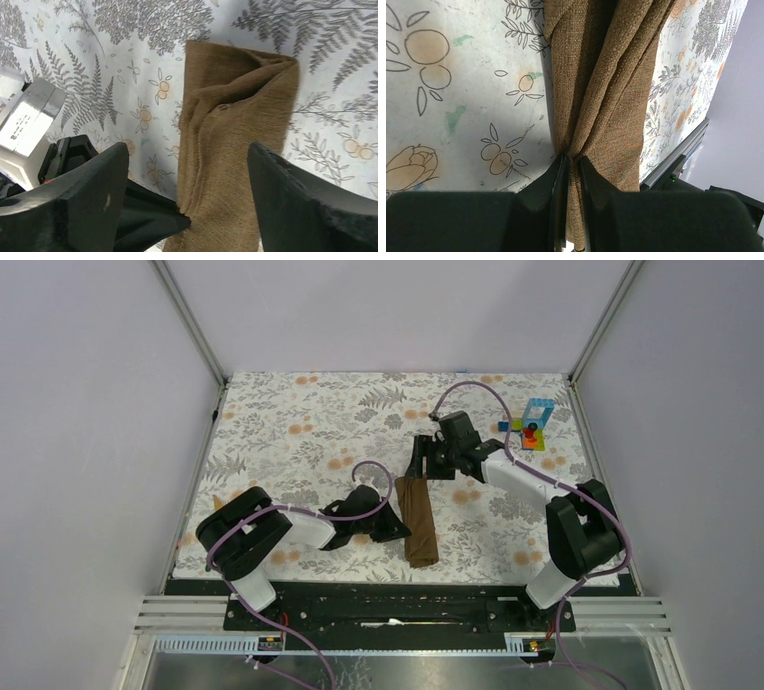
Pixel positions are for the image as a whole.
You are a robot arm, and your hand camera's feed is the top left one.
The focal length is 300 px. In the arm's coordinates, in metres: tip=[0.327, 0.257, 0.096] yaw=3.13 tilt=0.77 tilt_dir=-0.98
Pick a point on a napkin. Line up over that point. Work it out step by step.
Napkin: at (238, 109)
Spot straight below the gripper: (235, 115)
Error right in the picture ~ 0.002 m
Error up in the picture ~ 0.005 m
Picture right, in the arm's axes = (cos(yaw), sin(yaw)) = (cos(3.13), sin(3.13)) = (-1.000, 0.012)
Picture up, in the arm's axes = (-sin(yaw), cos(yaw)) = (-0.012, -1.000)
Move = error right * picture right + error up * picture up = 0.002 * (-1.000, 0.012) + 0.005 * (-0.012, -1.000) = (-0.002, -0.005) m
Target = tip + move = (0.327, 0.257) + (-0.002, -0.005) = (0.325, 0.252) m
Length of the move = sqrt((-0.002)**2 + (-0.005)**2) = 0.005 m
Lined up before the move (within 0.02 m)? 0.005 < 0.02, so yes
